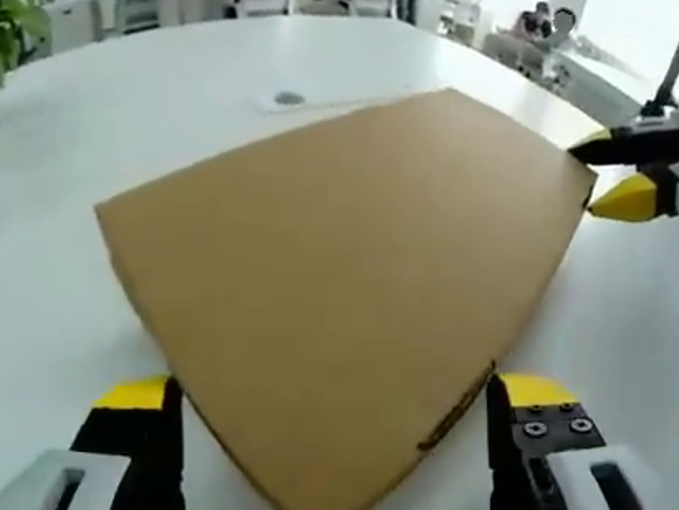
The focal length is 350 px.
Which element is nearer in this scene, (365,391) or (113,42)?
(365,391)

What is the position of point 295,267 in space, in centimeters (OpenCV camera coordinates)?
(-1.5, 0.4, 11.9)

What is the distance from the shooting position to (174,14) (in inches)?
74.95

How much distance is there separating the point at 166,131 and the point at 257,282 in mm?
315

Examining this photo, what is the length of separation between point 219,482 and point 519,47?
12.617 feet

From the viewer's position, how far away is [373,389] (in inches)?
3.76

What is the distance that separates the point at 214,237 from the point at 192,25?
89.0cm

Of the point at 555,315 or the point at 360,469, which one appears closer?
the point at 360,469

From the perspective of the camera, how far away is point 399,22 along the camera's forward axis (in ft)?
3.204

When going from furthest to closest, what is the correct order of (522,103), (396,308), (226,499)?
(522,103), (226,499), (396,308)

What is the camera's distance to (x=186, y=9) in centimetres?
192.3

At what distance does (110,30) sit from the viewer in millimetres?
2071

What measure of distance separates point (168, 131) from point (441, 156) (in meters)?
0.305

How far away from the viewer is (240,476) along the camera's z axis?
0.146 m

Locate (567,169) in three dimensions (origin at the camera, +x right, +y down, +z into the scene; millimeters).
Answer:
(158, -56, 201)

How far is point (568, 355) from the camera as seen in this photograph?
8.44 inches

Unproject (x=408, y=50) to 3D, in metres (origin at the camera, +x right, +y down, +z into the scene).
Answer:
(0.158, -0.460, 0.689)

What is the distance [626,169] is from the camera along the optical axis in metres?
0.468

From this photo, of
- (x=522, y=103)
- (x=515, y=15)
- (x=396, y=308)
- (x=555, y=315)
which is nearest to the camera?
(x=396, y=308)

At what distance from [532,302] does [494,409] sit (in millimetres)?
49

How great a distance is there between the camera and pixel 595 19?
2.756 m

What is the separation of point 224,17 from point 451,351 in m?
2.899

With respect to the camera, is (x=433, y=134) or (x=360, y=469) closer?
(x=360, y=469)
